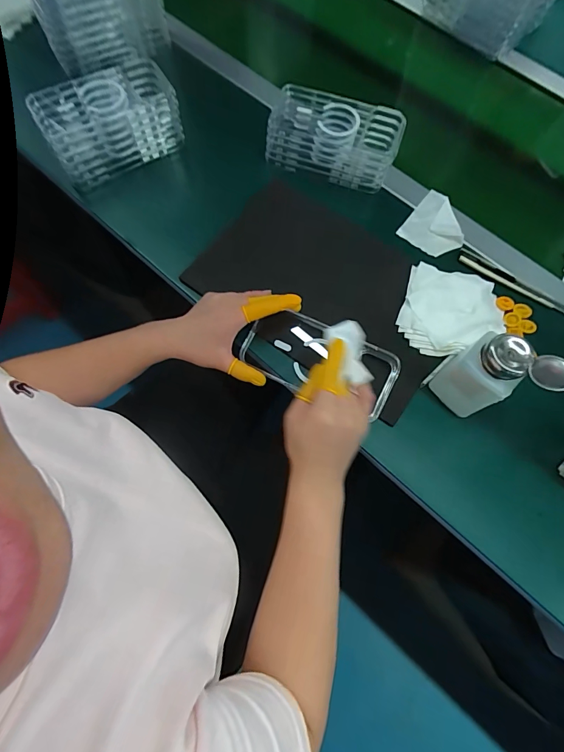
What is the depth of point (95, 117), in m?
0.447
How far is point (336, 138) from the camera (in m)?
0.473
